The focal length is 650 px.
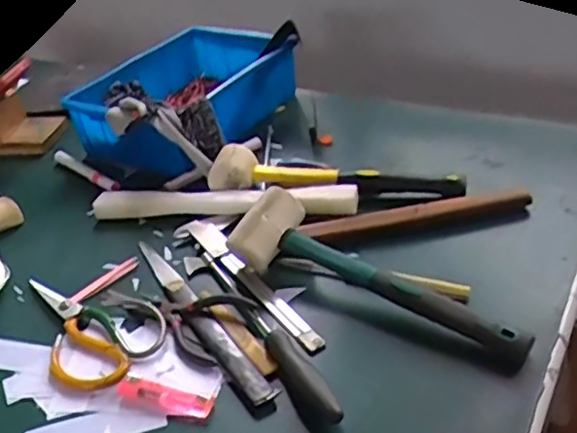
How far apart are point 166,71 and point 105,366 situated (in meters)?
0.545

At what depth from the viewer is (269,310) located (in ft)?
1.965

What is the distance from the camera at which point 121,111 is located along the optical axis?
79.1 centimetres

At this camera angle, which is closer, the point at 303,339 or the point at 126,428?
the point at 126,428

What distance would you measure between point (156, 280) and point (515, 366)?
13.57 inches

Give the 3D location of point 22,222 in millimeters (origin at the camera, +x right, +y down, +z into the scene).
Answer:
(-314, 7, 769)

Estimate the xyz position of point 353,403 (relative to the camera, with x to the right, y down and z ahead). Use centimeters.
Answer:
(5.1, 14.6, 50.8)

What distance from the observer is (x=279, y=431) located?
0.490m

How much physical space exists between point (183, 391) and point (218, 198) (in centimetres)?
25.5

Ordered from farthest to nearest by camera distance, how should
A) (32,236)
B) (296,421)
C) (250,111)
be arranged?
1. (250,111)
2. (32,236)
3. (296,421)

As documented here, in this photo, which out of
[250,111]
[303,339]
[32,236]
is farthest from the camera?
[250,111]

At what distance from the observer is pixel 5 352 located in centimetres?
58.8

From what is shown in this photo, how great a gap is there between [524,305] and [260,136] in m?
0.411

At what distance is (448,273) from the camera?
2.262 ft

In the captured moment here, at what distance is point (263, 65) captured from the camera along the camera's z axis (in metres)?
0.843

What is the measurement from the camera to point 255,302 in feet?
1.963

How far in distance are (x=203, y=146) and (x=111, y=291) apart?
22.3 centimetres

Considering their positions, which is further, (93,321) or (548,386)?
(93,321)

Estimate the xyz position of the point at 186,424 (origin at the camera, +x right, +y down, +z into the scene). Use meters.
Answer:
(-0.079, 0.162, 0.506)

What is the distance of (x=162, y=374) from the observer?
21.46 inches

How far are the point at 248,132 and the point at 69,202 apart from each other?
0.797ft

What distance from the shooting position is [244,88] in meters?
0.817

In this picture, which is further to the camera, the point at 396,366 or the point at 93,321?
the point at 93,321
